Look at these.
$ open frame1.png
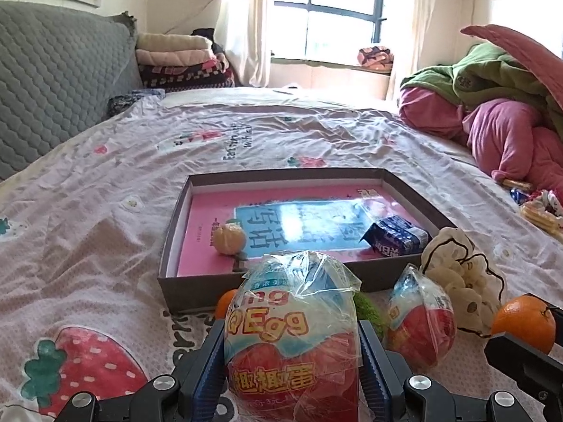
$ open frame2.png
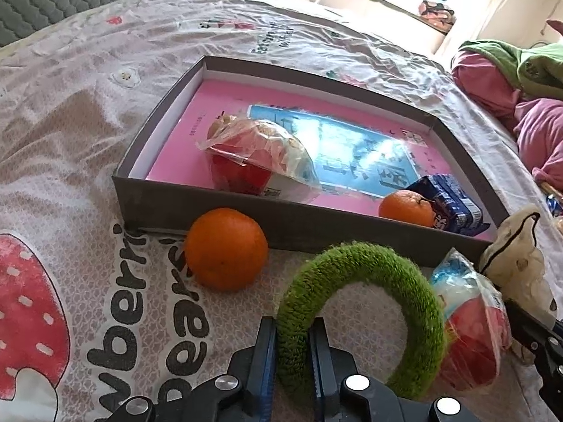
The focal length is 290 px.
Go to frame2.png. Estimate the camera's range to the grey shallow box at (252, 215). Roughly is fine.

It's roughly 144 mm from the lens.

